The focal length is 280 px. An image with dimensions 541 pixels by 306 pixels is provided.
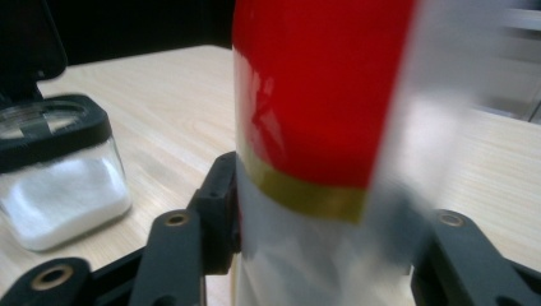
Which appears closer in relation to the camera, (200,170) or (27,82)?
(27,82)

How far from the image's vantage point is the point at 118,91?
1.467 ft

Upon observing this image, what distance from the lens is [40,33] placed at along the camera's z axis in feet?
0.67

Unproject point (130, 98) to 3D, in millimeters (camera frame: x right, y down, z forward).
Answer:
(-213, -85, 424)

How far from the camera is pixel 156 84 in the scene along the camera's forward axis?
1.561 feet

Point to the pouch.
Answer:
[319,128]

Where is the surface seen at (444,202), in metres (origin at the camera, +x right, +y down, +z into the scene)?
(0.152, 0.042, 0.238)

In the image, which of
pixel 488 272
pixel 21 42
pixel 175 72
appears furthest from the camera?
pixel 175 72

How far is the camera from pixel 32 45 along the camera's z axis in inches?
7.99

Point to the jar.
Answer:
(55,177)

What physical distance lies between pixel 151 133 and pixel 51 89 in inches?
9.67

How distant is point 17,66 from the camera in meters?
0.20

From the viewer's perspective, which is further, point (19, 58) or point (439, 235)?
point (19, 58)

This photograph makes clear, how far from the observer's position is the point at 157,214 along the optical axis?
0.23m

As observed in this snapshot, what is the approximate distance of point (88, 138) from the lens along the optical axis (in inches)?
6.75

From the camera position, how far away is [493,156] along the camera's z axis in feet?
0.98

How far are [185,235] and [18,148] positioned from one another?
14.6cm

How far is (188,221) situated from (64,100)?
0.19 meters

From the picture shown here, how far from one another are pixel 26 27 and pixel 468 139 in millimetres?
438
